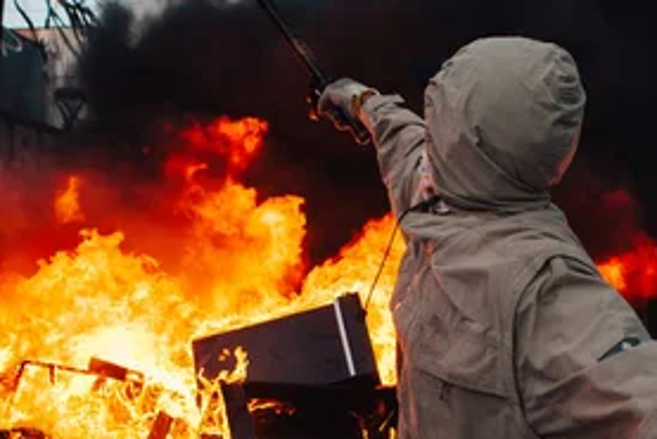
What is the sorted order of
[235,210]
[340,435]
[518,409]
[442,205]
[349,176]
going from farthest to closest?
[349,176]
[235,210]
[340,435]
[442,205]
[518,409]

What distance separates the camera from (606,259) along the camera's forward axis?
10.1 metres

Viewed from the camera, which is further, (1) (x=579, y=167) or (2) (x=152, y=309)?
(1) (x=579, y=167)

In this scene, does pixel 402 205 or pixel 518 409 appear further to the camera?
pixel 402 205

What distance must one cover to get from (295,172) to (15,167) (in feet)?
21.0

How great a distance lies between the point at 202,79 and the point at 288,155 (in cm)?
134

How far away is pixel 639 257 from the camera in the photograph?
1034 centimetres

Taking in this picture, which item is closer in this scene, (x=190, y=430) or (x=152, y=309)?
(x=190, y=430)

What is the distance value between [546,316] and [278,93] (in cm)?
831

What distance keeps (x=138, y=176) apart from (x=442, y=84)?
295 inches

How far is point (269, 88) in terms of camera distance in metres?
9.72

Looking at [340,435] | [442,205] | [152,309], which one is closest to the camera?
[442,205]

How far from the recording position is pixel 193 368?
17.7ft

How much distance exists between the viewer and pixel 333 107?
3.98m

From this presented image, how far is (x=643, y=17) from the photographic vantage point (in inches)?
466

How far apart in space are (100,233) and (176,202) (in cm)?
81

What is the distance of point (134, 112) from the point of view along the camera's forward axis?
1021cm

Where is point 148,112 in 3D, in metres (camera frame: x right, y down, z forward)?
(-2.10, -1.23, 9.96)

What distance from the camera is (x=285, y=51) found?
32.7ft

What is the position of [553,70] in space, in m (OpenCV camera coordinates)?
(0.50, -0.32, 1.88)

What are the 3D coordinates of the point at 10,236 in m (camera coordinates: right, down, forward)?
(-3.38, 0.19, 8.98)

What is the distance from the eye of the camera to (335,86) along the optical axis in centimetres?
389

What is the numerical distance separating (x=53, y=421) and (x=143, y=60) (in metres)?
6.32
